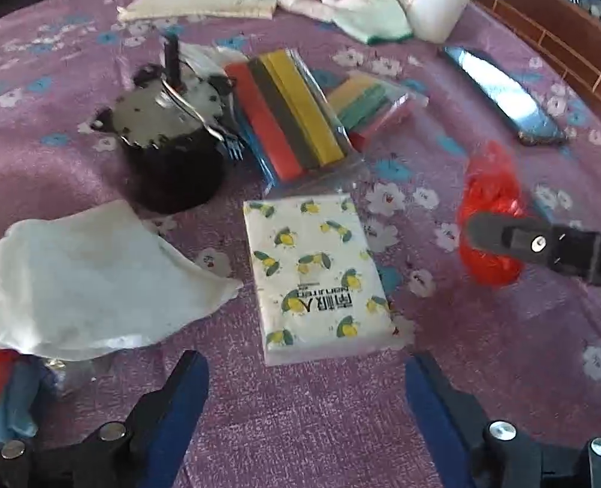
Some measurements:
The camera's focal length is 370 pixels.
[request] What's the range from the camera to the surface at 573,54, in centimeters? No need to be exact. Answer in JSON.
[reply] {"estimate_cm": 67}
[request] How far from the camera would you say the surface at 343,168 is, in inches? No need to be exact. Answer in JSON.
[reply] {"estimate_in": 9}
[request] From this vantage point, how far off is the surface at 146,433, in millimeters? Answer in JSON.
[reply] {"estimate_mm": 71}
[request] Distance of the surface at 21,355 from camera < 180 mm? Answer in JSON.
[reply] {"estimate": true}
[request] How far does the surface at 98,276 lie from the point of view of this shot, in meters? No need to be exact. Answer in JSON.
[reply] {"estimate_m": 0.13}
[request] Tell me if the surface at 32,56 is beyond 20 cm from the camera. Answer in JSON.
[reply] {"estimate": true}
